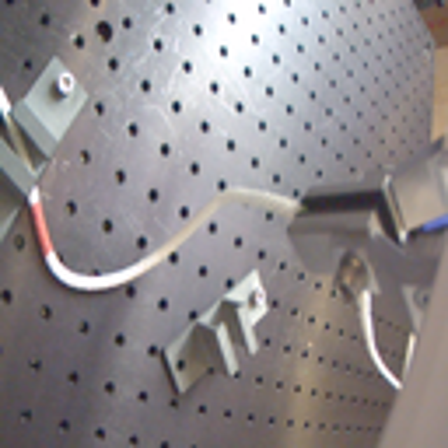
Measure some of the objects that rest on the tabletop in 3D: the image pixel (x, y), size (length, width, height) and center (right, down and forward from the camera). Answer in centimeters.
gray metal bracket: [211, 341], [8.8, 3.1, 2.9], [0.2, 5.9, 25.5] cm

